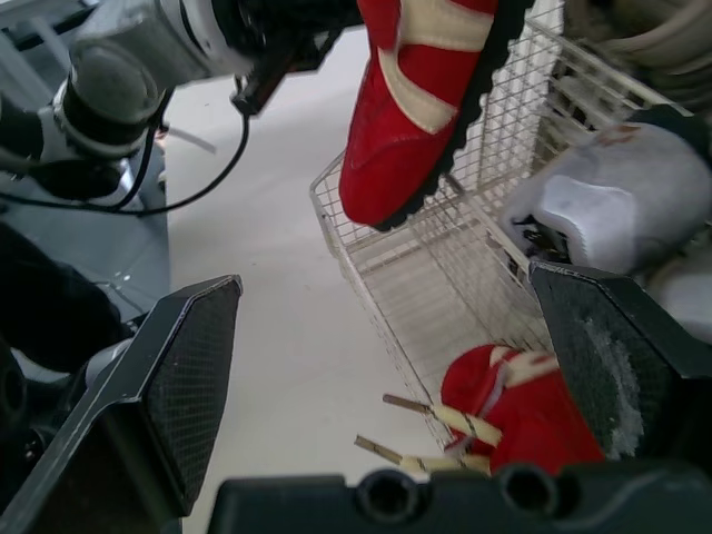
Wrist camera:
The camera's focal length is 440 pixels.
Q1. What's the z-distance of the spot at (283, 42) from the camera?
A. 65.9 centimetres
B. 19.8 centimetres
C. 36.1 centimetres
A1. B.

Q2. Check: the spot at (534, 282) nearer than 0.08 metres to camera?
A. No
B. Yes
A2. A.

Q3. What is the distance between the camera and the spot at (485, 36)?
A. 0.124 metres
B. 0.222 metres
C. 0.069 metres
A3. A.

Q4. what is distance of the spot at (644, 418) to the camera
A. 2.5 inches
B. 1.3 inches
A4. A.

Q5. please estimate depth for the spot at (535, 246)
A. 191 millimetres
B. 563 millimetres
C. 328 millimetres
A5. A.

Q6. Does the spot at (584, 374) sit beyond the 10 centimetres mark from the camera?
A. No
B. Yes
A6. A.

